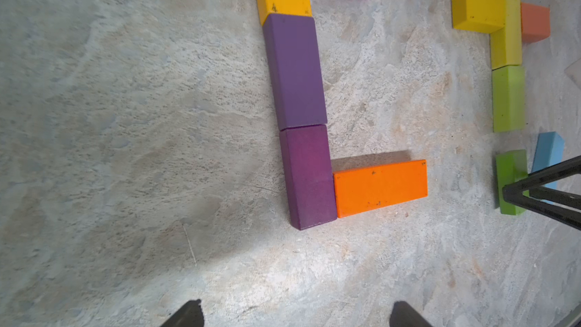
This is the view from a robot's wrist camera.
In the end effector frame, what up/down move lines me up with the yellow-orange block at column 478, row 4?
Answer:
up 123 mm
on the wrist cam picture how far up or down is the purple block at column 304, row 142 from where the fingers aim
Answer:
up 43 mm
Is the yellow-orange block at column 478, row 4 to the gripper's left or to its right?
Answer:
right
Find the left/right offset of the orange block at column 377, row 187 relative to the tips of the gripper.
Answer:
right 56 mm
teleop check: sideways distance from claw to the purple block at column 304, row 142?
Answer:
right 3 mm
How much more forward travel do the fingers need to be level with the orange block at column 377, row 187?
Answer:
80 mm
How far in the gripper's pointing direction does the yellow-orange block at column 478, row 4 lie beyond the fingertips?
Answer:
183 mm
